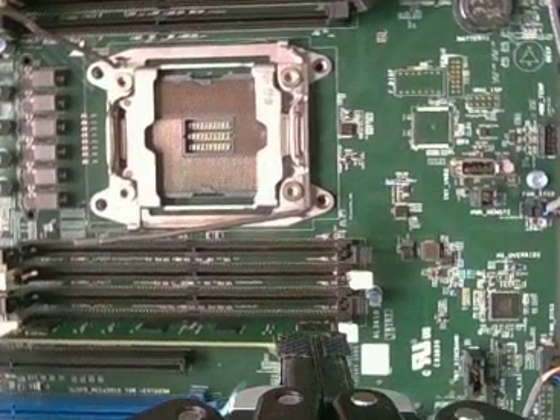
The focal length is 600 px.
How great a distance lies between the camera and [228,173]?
9.87 inches

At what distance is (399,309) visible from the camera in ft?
0.838

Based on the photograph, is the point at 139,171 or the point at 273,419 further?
the point at 139,171

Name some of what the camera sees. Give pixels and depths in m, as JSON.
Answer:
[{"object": "empty processor socket", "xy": [209, 135], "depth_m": 0.250}, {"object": "green motherboard", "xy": [446, 124], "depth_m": 0.246}]

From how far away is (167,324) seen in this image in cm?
26.1

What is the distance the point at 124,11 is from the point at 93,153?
6.2 cm

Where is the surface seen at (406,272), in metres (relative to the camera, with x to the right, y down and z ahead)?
(0.053, 0.026, 0.254)

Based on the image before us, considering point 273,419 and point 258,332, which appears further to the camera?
point 258,332

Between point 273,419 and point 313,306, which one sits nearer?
point 273,419

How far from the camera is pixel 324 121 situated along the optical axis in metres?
0.249

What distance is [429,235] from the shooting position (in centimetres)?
25.1

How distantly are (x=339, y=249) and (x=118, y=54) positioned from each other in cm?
12.4

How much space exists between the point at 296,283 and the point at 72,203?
0.335 ft

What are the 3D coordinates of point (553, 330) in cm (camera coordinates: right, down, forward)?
(11.3, 5.0, 25.2)

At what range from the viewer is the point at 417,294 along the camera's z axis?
0.834 feet

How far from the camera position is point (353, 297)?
0.240 metres

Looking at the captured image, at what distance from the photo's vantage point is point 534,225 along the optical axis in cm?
24.8

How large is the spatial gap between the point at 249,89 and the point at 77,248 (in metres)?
0.100
